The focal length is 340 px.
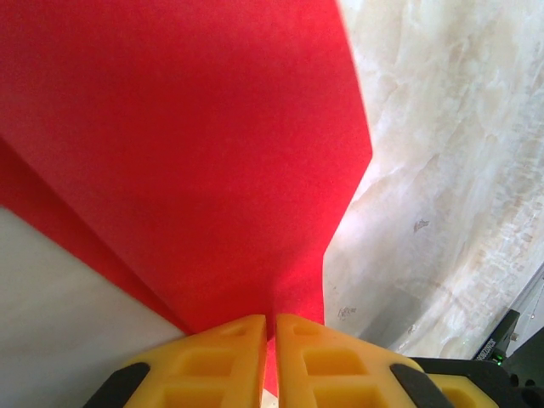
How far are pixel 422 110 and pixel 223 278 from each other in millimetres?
89

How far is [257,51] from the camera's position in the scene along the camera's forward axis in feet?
0.222

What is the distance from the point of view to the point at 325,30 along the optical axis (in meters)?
0.076

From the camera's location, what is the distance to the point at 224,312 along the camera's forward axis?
3.31 inches

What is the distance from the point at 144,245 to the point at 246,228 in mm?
25

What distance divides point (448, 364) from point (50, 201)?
0.124m

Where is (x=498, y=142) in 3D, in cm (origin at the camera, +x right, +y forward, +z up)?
(12.7, 18.0, 3.5)

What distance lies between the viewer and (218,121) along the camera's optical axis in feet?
0.221

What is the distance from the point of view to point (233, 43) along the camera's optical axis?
6.4 cm

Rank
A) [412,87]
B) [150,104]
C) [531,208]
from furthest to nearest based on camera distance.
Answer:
[531,208] → [412,87] → [150,104]

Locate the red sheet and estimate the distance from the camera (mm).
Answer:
(188, 153), 65 mm

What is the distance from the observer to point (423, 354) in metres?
0.215

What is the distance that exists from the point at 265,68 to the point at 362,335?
117mm

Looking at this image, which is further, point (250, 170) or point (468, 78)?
point (468, 78)

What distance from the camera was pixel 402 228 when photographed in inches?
5.30

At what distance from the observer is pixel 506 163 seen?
202 mm

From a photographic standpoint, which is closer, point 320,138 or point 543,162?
point 320,138

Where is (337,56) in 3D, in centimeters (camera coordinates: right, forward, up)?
(1.7, 8.1, 3.7)
